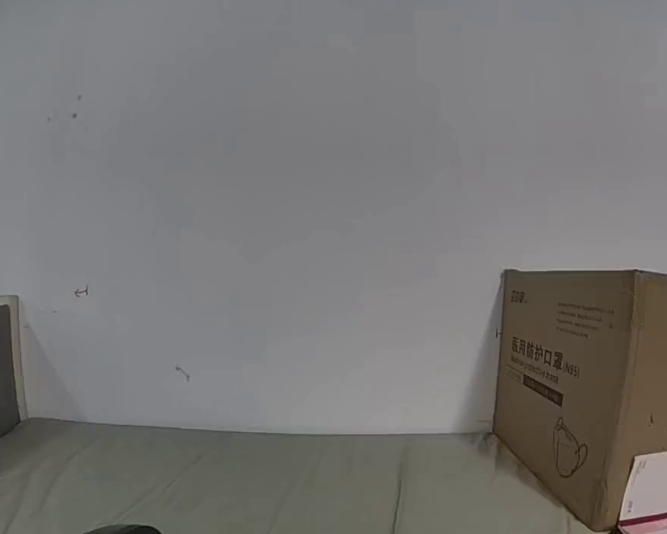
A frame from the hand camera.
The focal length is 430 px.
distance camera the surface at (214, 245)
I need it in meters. 1.189 meters from the camera.
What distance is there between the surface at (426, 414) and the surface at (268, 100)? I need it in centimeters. Just about 101.9 centimeters.
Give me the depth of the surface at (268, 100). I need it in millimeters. It's 1201 millimeters away.
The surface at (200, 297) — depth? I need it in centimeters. About 118.5 centimeters from the camera.
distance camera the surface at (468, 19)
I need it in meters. Looks like 1.210 meters.
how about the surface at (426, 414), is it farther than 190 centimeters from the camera No
